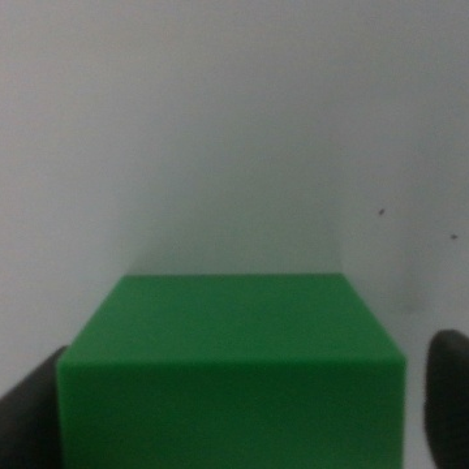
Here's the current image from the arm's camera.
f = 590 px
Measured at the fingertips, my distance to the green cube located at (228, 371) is 3 centimeters.
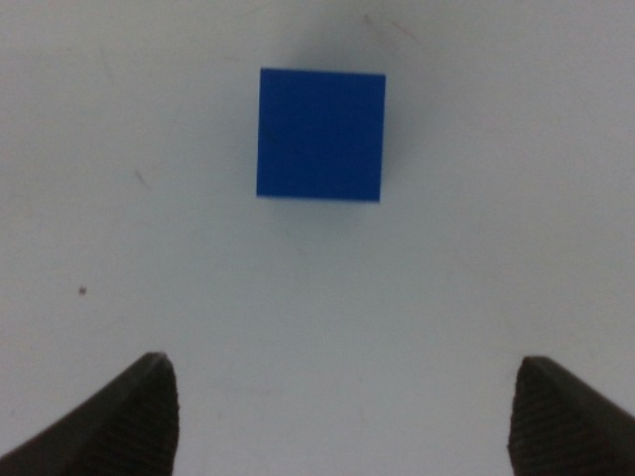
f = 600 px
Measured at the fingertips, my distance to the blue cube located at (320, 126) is 14 centimeters.
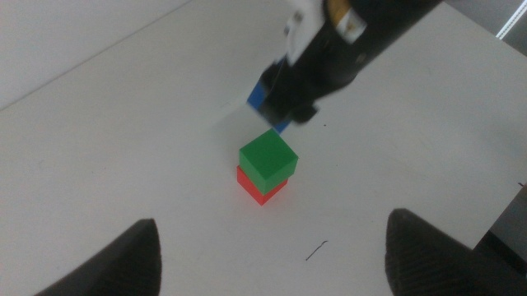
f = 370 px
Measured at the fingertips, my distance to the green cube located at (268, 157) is 30 centimeters.
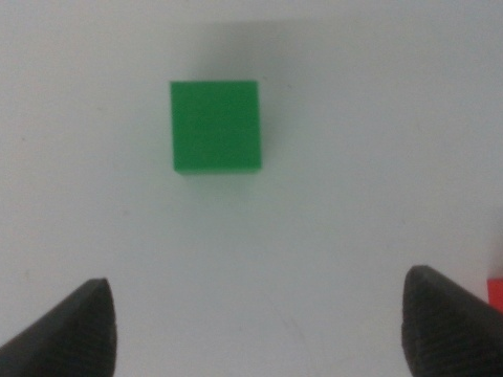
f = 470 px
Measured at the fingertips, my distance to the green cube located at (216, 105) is 17 centimeters.
